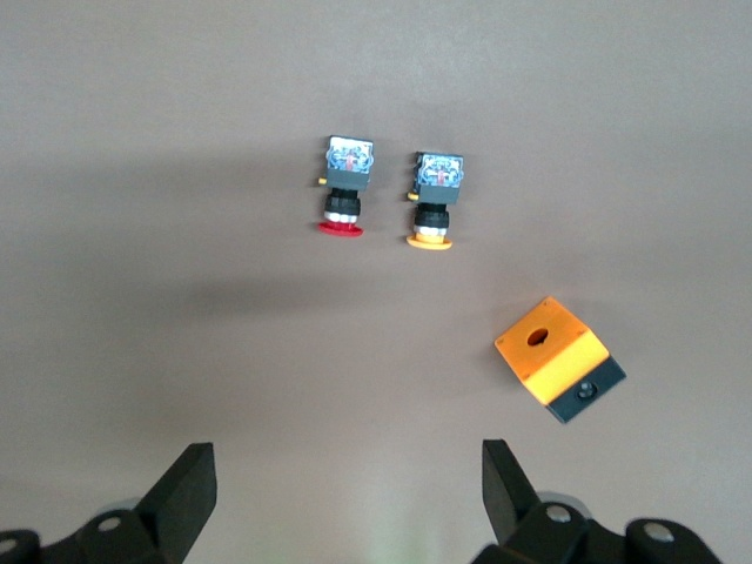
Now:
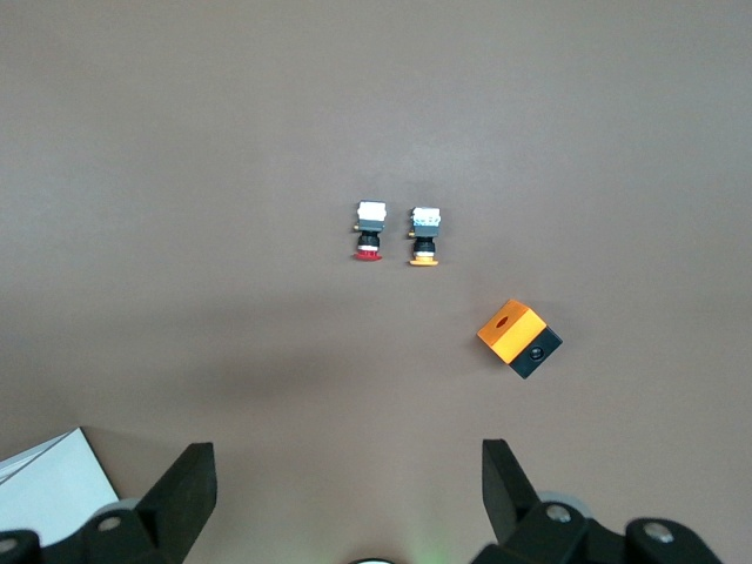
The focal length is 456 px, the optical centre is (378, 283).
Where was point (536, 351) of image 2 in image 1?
[585, 387]
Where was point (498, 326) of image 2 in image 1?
[532, 342]
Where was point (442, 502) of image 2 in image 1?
[423, 539]
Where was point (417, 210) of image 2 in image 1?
[426, 159]
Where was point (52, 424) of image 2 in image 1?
out of view
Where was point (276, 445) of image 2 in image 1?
hidden
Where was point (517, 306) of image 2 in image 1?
[562, 314]
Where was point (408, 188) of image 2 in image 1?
[412, 116]
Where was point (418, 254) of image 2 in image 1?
[422, 230]
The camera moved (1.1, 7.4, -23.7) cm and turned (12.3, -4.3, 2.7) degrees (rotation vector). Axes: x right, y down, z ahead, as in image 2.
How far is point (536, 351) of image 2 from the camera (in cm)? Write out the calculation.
Same point in image 1: (585, 387)
Lens distortion: small
Corrected for the turn = (585, 387) rotated by (-12.3, 4.3, -2.7) degrees = (654, 492)
Parallax in y = 492 − 351 = 141 px
Pixels from centre = 492 − 283 = 209 px
Depth = (focal length × move down − pixels from centre × move ahead) / parallax = (456 × 7.4 − 209 × (-23.7)) / 141 = (3374.4 − (-4953.3)) / 141 = 8327.7 / 141 = 59.1 cm
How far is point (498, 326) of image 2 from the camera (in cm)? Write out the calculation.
Same point in image 1: (532, 342)
Lens distortion: small
Corrected for the turn = (532, 342) rotated by (-12.3, 4.3, -2.7) degrees = (586, 440)
Parallax in y = 440 − 326 = 114 px
Pixels from centre = 440 − 283 = 157 px
Depth = (focal length × move down − pixels from centre × move ahead) / parallax = (456 × 7.4 − 157 × (-23.7)) / 114 = (3374.4 − (-3720.9)) / 114 = 7095.3 / 114 = 62.2 cm
